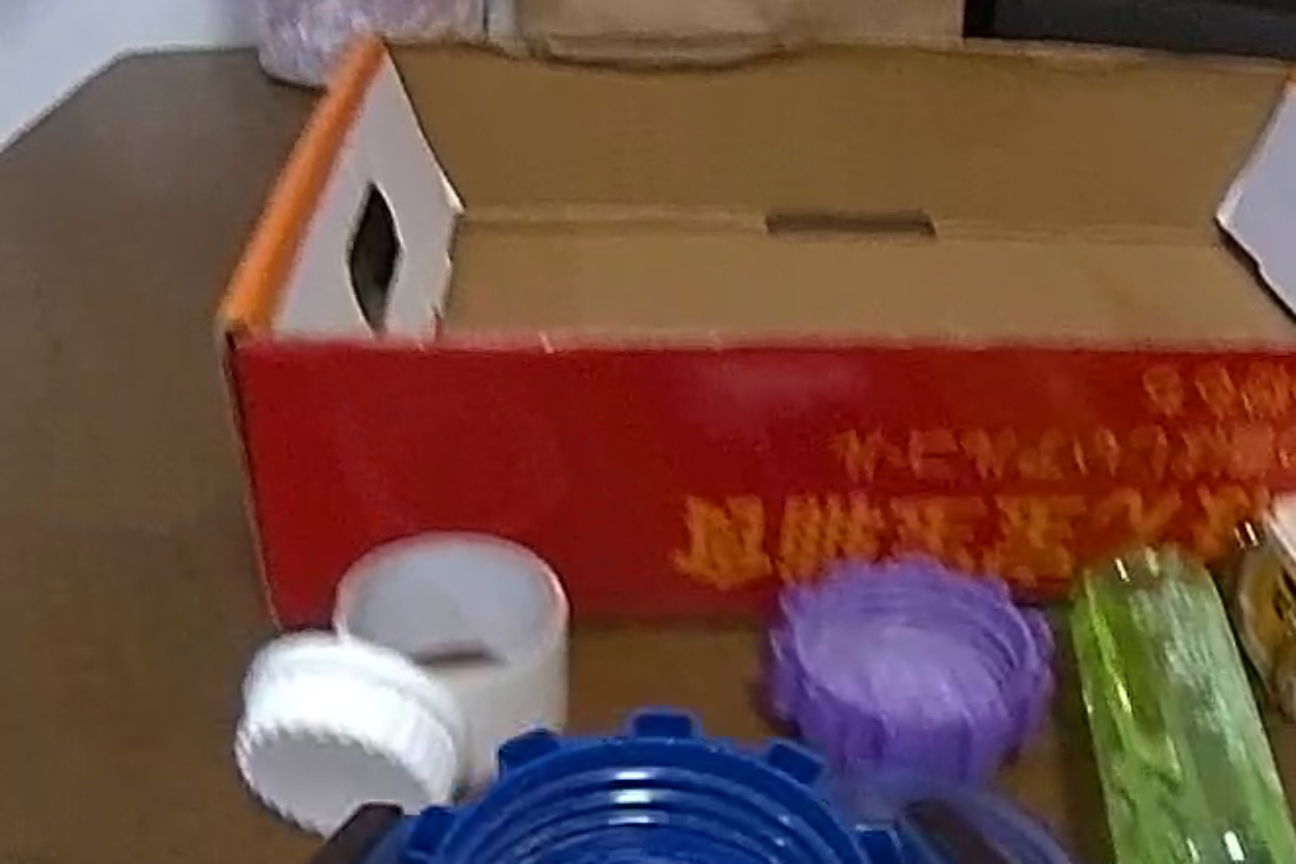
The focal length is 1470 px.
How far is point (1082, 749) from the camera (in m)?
0.286
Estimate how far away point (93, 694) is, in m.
0.295
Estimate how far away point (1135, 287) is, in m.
0.486
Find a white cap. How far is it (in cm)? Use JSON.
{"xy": [338, 729], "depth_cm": 23.9}
